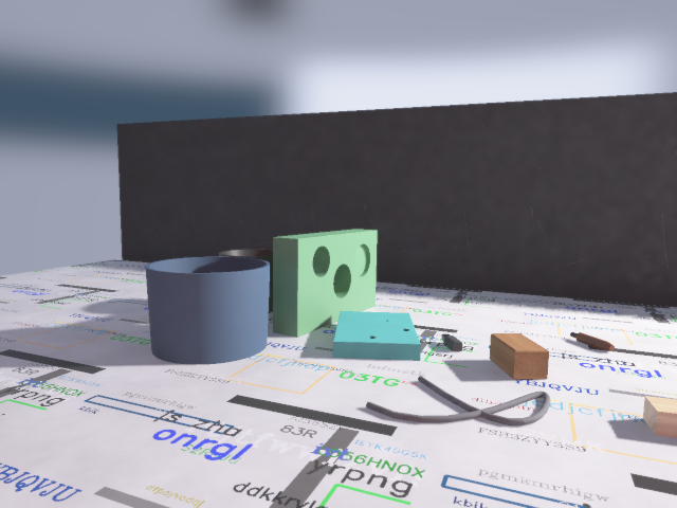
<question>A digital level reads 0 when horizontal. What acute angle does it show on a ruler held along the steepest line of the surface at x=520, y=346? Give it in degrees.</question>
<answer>2</answer>
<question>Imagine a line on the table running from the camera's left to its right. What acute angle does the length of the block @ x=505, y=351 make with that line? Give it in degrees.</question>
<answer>85</answer>
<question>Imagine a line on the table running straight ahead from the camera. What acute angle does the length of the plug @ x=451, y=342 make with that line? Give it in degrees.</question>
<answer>9</answer>
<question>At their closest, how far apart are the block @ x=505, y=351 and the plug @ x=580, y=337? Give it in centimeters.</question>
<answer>10.0</answer>
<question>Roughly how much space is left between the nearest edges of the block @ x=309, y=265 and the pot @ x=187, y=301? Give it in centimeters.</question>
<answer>1.6</answer>
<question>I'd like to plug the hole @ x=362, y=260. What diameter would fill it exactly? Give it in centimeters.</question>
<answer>4.4</answer>
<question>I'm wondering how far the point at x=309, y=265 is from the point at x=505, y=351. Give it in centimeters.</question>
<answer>22.3</answer>
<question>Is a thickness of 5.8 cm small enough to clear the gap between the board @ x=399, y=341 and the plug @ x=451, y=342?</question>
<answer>no</answer>
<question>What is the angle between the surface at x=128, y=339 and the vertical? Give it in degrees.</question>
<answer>90</answer>
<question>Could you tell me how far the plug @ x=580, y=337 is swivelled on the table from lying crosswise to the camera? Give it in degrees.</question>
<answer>70</answer>
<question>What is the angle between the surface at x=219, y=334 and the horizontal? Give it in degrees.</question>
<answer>88</answer>
